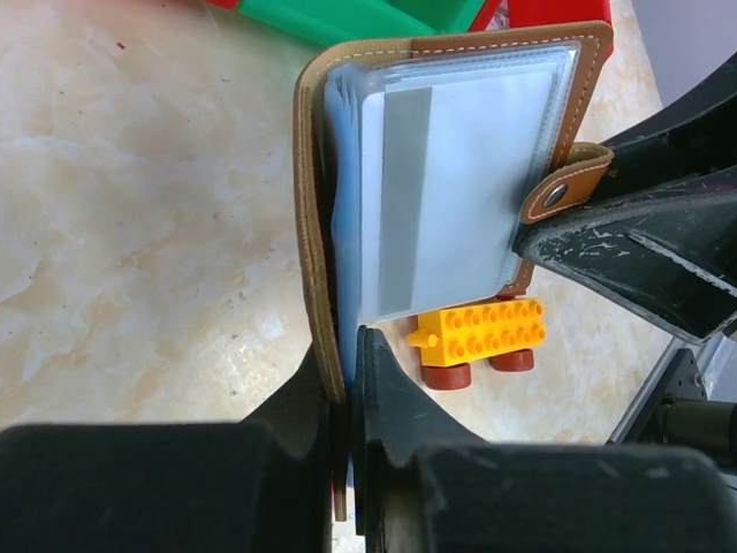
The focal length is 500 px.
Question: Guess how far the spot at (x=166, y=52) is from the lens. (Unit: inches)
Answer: 8.8 in

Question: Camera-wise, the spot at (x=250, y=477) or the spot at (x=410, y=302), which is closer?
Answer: the spot at (x=250, y=477)

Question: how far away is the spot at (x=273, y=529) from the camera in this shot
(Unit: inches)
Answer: 1.2 in

